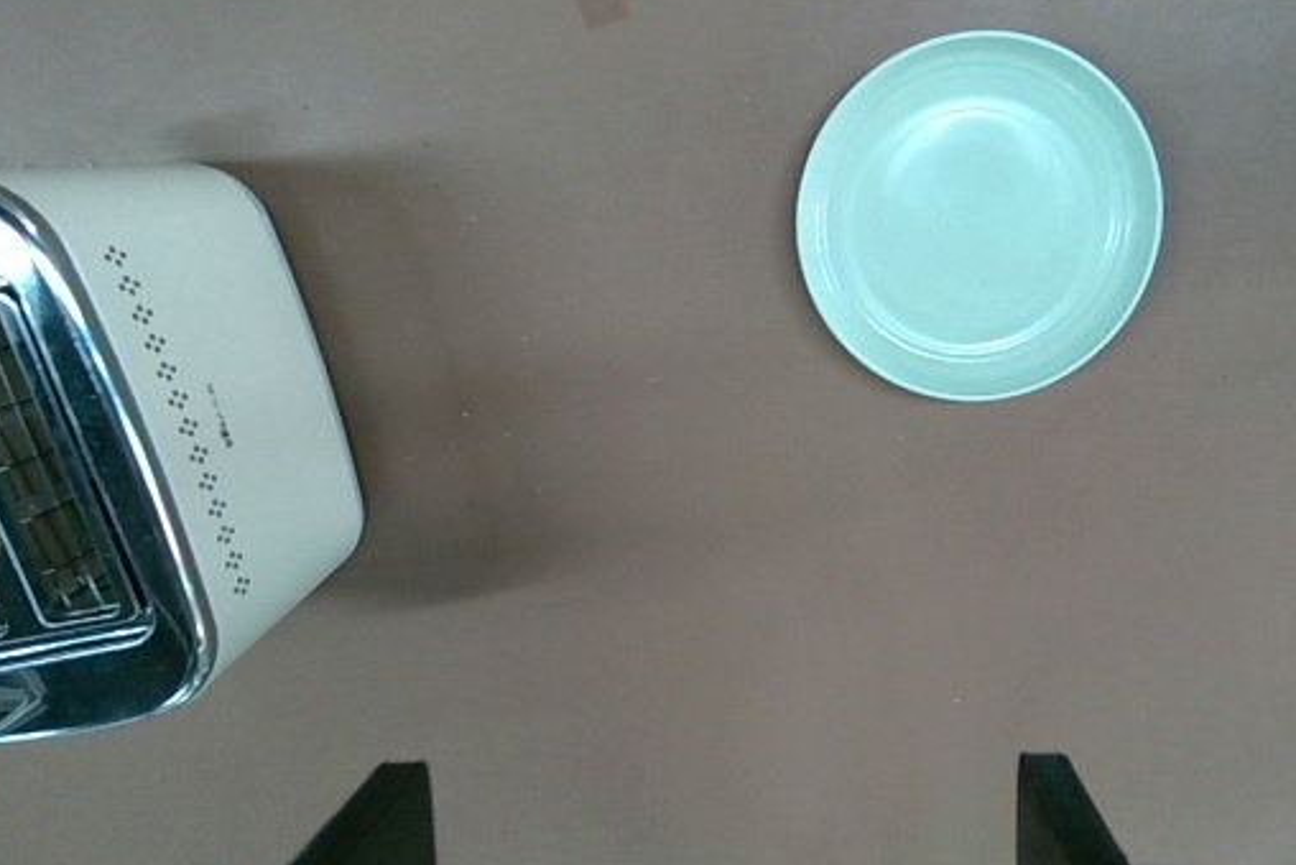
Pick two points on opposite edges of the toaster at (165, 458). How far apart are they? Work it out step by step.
True span ≈ 26.1 cm
Endpoints: (165, 169), (165, 710)
Span in the image = 710 − 169 = 541 px
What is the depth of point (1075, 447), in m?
0.592
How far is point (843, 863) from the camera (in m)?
0.670
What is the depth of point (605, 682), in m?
0.637
